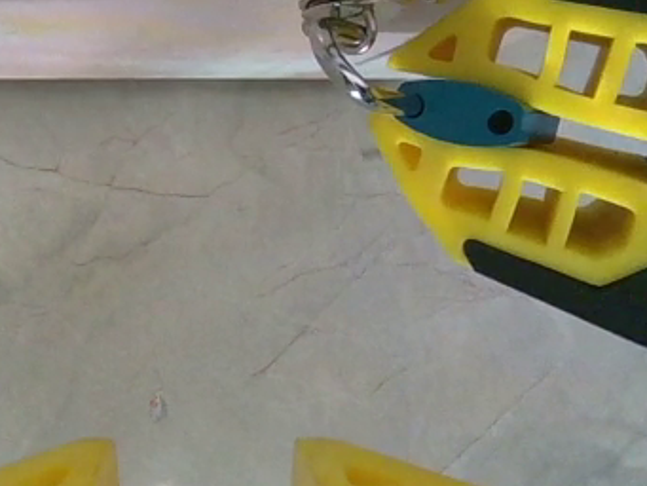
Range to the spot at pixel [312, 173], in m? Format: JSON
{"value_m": 0.230}
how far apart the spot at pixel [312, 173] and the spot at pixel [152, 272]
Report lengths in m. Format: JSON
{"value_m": 0.069}
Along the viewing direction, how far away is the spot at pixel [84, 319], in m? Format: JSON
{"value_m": 0.165}
